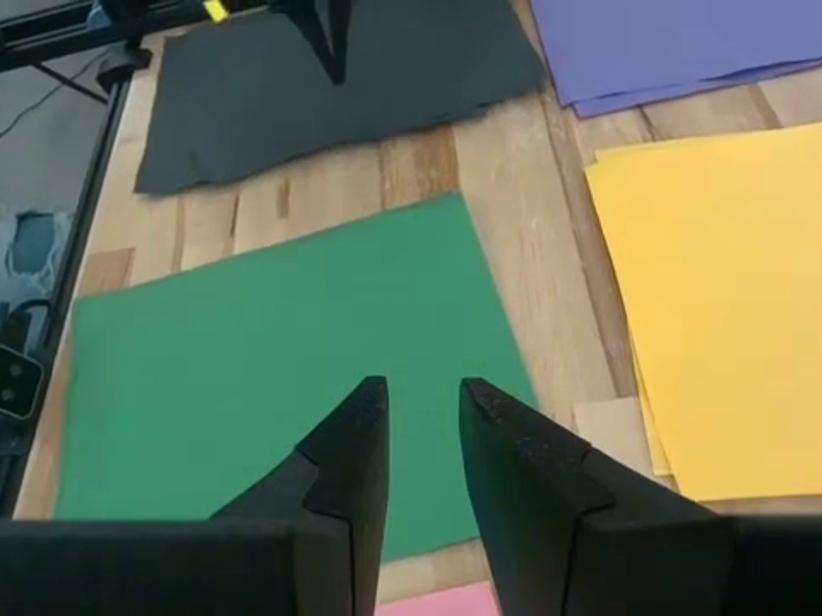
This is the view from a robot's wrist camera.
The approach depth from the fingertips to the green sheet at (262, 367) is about 0.242 m.
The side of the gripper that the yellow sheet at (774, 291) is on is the right.
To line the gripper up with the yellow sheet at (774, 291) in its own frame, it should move 0.220 m right and 0.047 m down.
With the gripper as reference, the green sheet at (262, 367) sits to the left.
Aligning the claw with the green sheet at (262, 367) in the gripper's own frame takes 0.089 m left and 0.111 m down.
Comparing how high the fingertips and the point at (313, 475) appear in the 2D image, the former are higher.
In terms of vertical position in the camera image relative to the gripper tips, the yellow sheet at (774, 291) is further up.
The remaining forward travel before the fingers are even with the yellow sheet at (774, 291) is 0.211 m.
